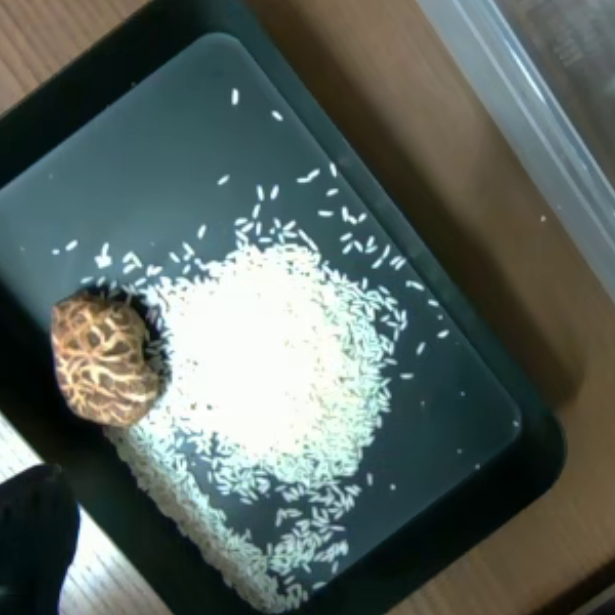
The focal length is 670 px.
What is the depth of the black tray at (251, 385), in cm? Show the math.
Actual span ≈ 28.5 cm
Edge pixels: (30, 96), (409, 591)
Apparent span = √((409 − 30)² + (591 − 96)²) = 623 px
Distance from the camera = focal length × actual span / apparent span = 670 × 28.5 / 623 = 30.7 cm
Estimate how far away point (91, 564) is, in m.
0.327
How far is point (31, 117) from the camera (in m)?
0.294
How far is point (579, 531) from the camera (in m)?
0.343
